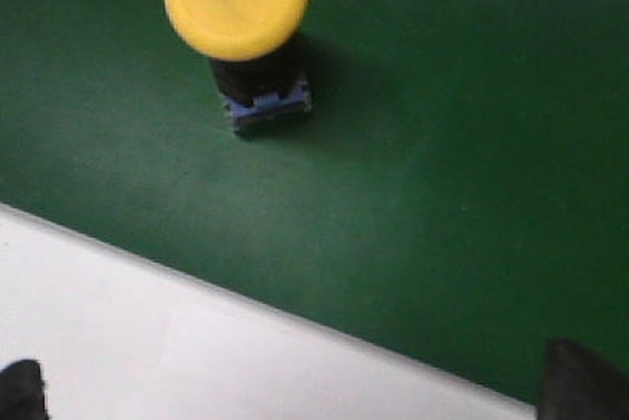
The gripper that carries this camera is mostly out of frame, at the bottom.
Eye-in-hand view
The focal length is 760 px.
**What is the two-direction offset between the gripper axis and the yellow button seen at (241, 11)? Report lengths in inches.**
0.6 inches left and 1.9 inches up

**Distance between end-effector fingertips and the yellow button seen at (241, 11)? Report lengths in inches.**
4.1 inches

